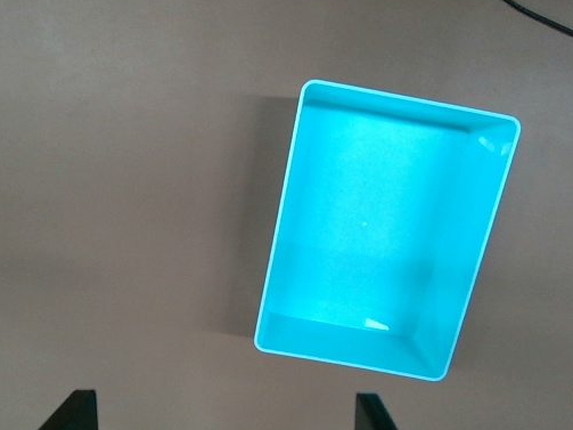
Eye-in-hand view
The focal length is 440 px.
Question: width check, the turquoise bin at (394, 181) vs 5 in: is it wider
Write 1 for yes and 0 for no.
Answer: 1

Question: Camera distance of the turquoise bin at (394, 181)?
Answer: I'd estimate 58.5 cm.

